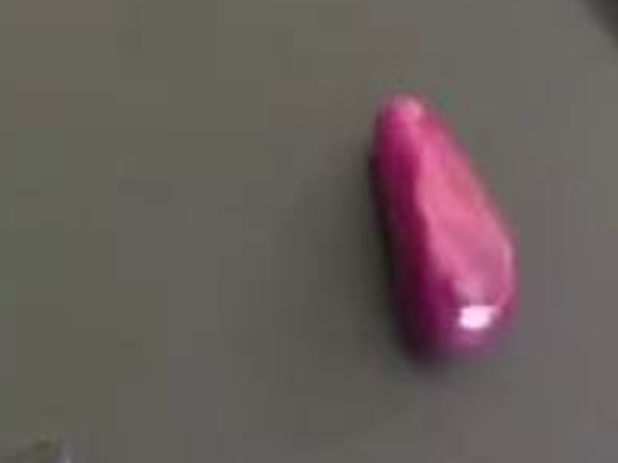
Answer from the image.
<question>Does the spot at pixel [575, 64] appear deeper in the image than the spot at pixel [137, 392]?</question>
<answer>yep</answer>
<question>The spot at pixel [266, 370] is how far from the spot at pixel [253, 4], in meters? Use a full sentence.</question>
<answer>From the spot at pixel [253, 4] to the spot at pixel [266, 370] it is 0.089 meters.</answer>
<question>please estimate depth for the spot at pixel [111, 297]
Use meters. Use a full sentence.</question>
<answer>Relative to the camera, the spot at pixel [111, 297] sits at a depth of 0.199 meters.</answer>
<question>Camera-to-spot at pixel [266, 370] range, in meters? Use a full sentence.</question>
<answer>The spot at pixel [266, 370] lies at roughly 0.199 meters from the camera.</answer>
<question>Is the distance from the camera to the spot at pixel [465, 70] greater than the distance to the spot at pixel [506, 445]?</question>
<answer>yep</answer>
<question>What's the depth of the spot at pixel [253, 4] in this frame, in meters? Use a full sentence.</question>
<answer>Measured from the camera, the spot at pixel [253, 4] is 0.240 meters away.</answer>
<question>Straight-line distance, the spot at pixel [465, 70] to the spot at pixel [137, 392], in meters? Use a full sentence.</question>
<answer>Measured point to point, the spot at pixel [465, 70] and the spot at pixel [137, 392] are 0.110 meters apart.</answer>
